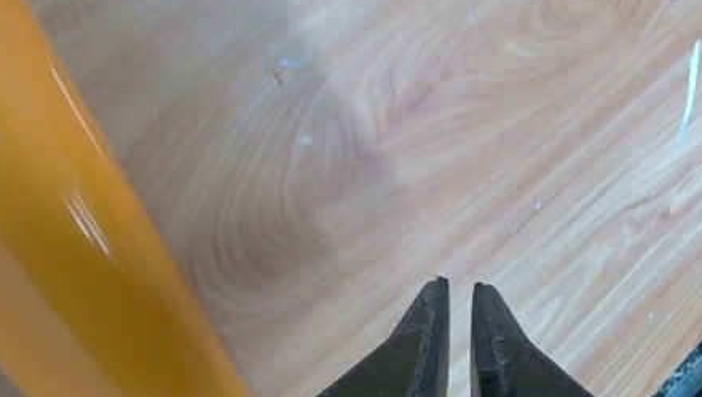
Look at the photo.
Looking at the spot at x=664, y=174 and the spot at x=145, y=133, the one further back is the spot at x=664, y=174.
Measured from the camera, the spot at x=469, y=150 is 0.188 metres away.
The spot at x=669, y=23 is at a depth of 0.210 metres.
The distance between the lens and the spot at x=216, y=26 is 0.150 metres.
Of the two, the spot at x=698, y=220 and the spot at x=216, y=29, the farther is the spot at x=698, y=220.
